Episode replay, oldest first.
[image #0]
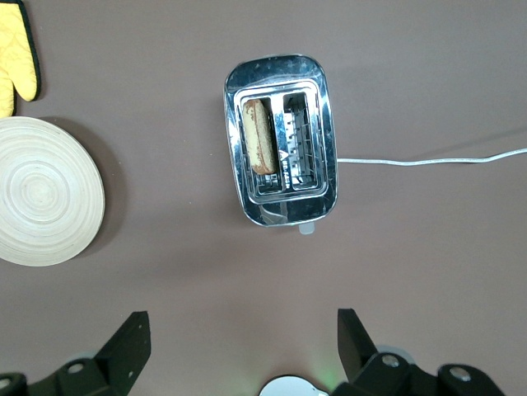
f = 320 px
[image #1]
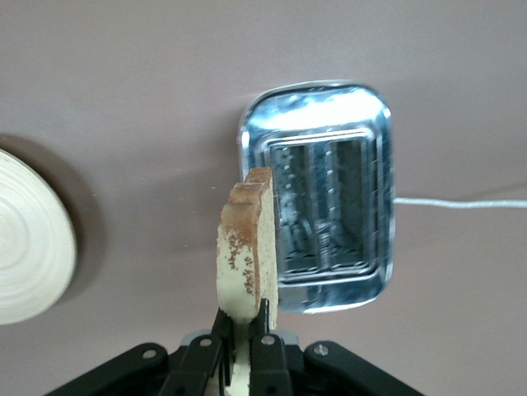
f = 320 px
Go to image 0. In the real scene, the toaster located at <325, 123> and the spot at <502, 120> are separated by 42.6 centimetres, point to point.
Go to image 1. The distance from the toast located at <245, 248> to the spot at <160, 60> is 42.2 centimetres.
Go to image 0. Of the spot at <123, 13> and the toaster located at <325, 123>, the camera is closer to the toaster located at <325, 123>.
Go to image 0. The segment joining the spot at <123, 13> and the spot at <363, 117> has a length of 51.0 centimetres.
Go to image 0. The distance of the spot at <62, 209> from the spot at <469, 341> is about 93.4 centimetres.
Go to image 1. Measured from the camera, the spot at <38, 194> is 47.4 centimetres away.
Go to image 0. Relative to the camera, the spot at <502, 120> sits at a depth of 63.3 centimetres.
